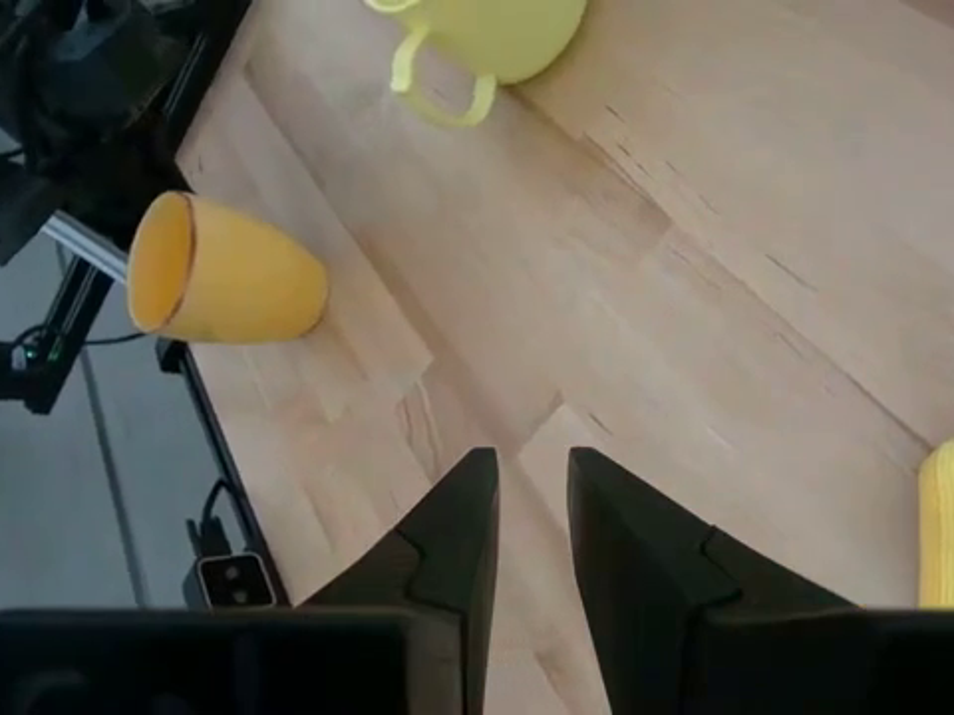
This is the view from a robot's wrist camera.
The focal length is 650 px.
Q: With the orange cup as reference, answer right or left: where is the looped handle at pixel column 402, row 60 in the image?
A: Right
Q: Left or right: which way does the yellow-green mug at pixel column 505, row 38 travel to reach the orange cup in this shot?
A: Left
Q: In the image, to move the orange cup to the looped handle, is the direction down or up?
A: Up
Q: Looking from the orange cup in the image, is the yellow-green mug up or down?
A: Up
